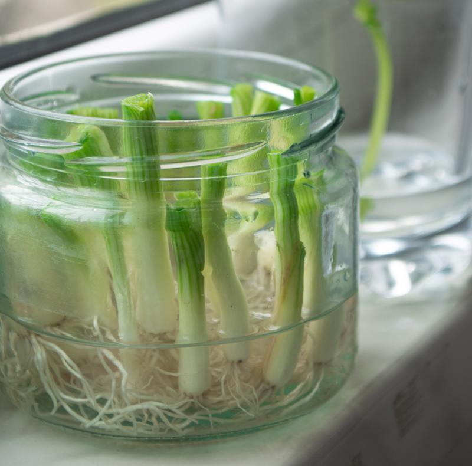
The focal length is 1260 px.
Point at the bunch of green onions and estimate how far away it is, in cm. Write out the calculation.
Pixel: (202, 241)
Endpoints: (105, 109), (294, 368)
Size in pixels = √((294 − 105)² + (368 − 109)²) = 321 px
Actual size ≈ 7.9 cm
Distance = focal length × actual size ÷ size in pixels = 1260 × 7.9 ÷ 321 = 31.0 cm
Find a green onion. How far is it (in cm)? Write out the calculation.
Pixel: (148, 219)
Endpoints: (135, 95), (159, 332)
Size in pixels = √((159 − 135)² + (332 − 95)²) = 238 px
Actual size ≈ 5.8 cm
Distance = focal length × actual size ÷ size in pixels = 1260 × 5.8 ÷ 238 = 30.7 cm
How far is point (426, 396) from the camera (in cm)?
38.2
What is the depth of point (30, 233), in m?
0.315
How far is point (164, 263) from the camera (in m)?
0.309
